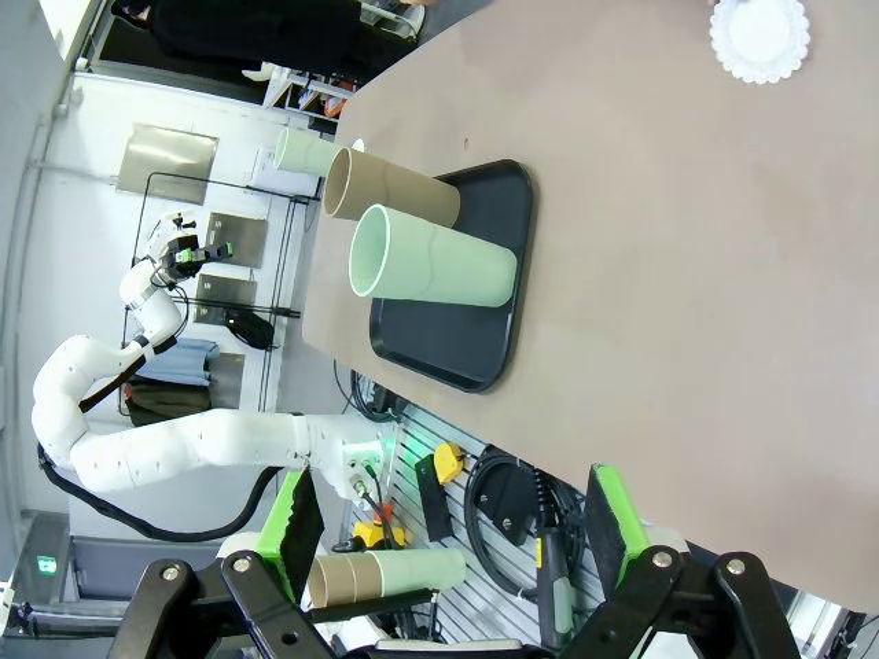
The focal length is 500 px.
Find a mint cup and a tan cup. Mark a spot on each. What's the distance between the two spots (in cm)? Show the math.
Mint cup: at (407, 257), depth ≈ 43.0 cm
Tan cup: at (361, 179), depth ≈ 53.2 cm
Offset in the image plane ≈ 12.4 cm
Depth offset = 53.2 - 43.0 = 10.2 cm
Straight-line distance = √(offset in the image plane² + depth offset²) = √(12.4² + 10.2²) = 16.1 cm
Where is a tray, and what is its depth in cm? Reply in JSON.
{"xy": [456, 343], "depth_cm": 60.0}
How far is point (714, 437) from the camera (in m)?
0.316
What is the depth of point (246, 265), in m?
3.975
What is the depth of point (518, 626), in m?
0.642
